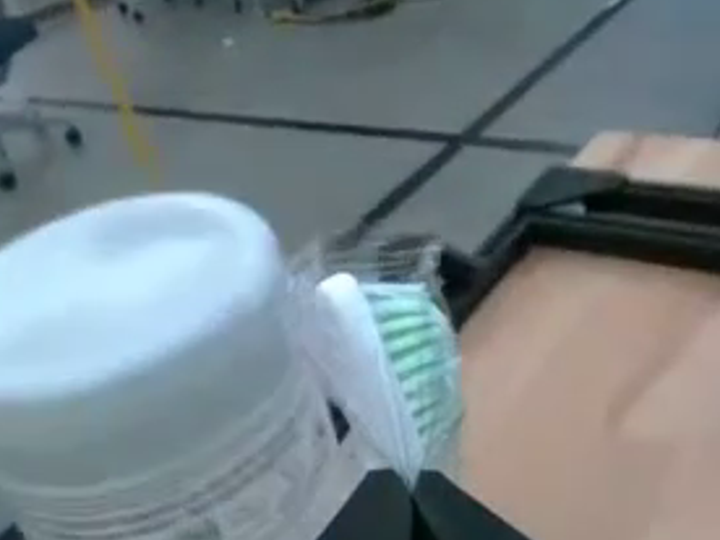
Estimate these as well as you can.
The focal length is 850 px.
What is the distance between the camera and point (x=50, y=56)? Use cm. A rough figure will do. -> The camera is 475 centimeters from point (x=50, y=56).
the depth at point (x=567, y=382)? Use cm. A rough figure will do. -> It's roughly 48 centimeters from the lens.
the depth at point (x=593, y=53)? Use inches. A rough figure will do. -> 129 inches.
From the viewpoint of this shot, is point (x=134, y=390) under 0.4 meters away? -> Yes.
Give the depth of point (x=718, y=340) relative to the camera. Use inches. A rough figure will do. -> It's about 19 inches away.
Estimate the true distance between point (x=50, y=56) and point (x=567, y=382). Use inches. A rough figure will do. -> Looks like 190 inches.
